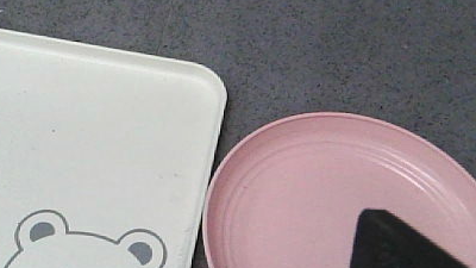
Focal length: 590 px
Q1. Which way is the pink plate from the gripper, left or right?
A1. Right.

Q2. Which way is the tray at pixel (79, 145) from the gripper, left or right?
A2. Left.

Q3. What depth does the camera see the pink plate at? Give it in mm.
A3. 430mm.

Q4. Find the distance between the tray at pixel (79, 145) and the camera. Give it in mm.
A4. 455mm.

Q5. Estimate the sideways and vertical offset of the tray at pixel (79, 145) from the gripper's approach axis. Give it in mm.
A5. 69mm to the left, 123mm down.

